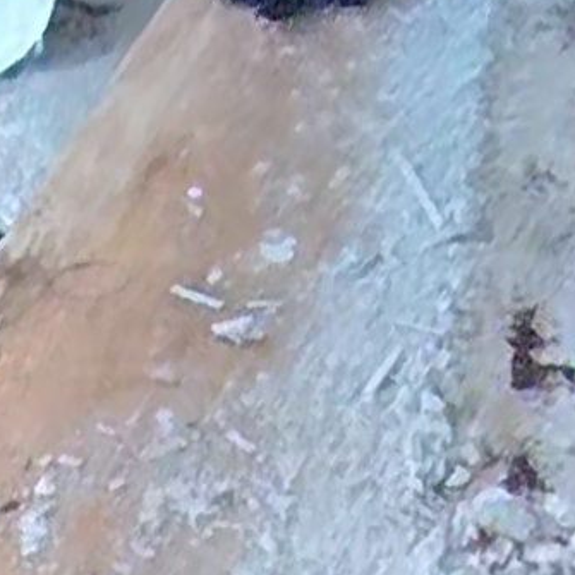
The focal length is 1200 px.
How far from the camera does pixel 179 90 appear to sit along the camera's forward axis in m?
1.187

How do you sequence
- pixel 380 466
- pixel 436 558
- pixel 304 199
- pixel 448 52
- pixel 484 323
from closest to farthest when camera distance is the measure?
1. pixel 436 558
2. pixel 380 466
3. pixel 484 323
4. pixel 304 199
5. pixel 448 52

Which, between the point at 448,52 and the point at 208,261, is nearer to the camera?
the point at 208,261

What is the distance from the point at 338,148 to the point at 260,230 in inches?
6.89

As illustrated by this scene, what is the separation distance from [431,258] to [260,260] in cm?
13.7

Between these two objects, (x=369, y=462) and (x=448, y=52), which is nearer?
(x=369, y=462)

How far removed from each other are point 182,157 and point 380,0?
36.1 centimetres

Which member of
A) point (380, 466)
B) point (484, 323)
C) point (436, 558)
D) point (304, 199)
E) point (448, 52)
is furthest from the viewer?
point (448, 52)

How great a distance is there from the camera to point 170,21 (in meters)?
1.454

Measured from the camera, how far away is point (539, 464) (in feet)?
2.539

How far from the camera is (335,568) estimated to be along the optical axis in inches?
27.80

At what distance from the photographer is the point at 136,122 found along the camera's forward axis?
1140 millimetres

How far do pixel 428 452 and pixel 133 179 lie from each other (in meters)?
0.430

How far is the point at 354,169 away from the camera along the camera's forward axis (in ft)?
3.607

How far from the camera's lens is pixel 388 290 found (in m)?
0.927

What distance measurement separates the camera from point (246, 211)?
102.9cm

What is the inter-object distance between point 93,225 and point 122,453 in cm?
29.1

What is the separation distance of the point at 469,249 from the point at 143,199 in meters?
0.288

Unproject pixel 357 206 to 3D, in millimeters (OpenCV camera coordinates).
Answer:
(60, -69, 1040)

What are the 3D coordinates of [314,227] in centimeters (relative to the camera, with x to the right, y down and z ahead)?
(2.3, -5.0, 101.3)

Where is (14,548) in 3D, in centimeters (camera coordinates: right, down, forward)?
(-17.0, 16.2, 73.0)

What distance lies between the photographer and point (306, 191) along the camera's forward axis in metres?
1.063
